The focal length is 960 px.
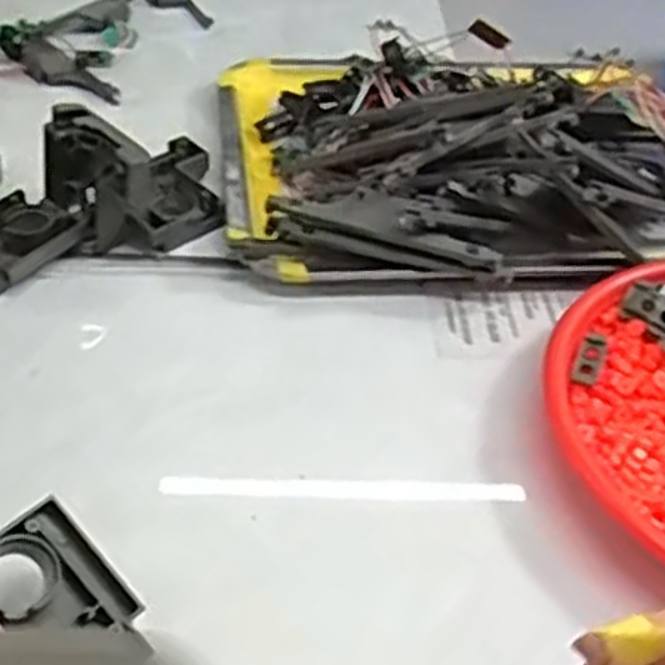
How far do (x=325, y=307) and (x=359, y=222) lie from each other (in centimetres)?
5.4

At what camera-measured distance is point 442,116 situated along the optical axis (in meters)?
0.630

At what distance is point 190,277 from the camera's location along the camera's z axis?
58.2cm

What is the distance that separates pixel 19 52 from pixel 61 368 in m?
0.337

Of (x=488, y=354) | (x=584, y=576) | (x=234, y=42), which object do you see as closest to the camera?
(x=584, y=576)

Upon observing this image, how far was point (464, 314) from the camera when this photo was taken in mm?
583

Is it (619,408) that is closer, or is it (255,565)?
(255,565)

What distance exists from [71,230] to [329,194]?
6.50 inches

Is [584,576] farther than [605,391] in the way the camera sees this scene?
No

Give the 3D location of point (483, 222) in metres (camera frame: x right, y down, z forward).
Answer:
(0.092, -0.067, 0.590)

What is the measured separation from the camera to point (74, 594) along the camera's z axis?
391 mm

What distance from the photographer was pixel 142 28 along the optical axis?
802 mm

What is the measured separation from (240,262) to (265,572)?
0.208 metres

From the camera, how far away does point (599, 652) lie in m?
0.276

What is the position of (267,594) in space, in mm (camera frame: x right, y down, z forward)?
(-29, 118, 429)

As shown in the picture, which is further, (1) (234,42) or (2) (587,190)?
(1) (234,42)

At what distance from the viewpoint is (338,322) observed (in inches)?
22.33

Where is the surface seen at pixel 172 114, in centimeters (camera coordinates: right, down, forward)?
(-11.9, -16.1, 71.7)

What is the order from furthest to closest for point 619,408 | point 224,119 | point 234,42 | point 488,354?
point 234,42
point 224,119
point 488,354
point 619,408

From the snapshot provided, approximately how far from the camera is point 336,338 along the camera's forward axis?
56.1 centimetres

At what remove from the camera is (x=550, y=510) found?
45.0 cm

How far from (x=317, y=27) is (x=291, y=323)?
416 mm

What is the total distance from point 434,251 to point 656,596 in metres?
0.235
